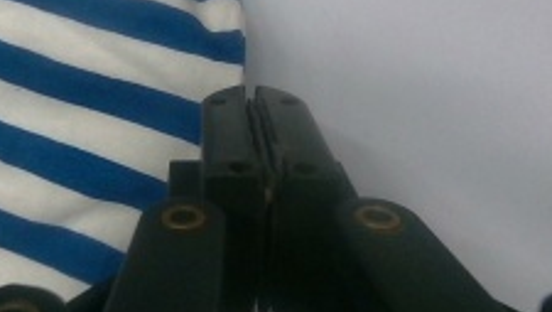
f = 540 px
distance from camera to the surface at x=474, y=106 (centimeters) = 15.6
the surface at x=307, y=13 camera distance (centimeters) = 15.8
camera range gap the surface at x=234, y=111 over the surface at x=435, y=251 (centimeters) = 3.2
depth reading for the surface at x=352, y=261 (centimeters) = 7.0
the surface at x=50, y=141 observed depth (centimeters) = 12.6
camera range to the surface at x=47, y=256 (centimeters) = 11.5
